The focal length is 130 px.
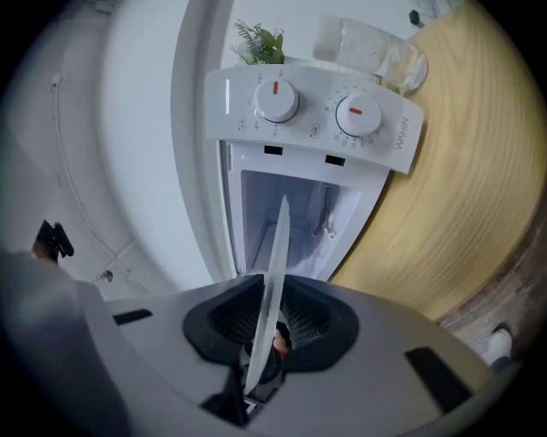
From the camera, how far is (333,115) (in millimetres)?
96

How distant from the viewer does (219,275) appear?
1.379 metres

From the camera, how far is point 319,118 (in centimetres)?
10.0

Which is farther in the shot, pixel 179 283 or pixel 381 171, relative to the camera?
pixel 179 283

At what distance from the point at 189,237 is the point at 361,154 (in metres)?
1.097

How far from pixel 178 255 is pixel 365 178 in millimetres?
1578

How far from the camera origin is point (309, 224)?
1.596 ft

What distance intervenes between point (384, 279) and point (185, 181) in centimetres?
89.3

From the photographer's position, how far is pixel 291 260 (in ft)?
1.373

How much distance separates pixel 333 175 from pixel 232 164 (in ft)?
0.465

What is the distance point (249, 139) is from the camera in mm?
123

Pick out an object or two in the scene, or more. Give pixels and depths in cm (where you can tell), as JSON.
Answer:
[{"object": "glass", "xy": [272, 281]}, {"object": "control panel", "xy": [316, 115], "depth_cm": 9.9}]

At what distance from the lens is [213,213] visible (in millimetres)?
904

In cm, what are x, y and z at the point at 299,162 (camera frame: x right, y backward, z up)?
(3.4, -15.7, 6.9)

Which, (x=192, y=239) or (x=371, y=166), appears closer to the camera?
(x=371, y=166)

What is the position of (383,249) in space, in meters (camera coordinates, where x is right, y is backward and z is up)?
(0.155, -0.146, -0.047)

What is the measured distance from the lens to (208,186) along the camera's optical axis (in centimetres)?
78.2

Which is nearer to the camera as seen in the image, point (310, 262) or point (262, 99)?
point (262, 99)
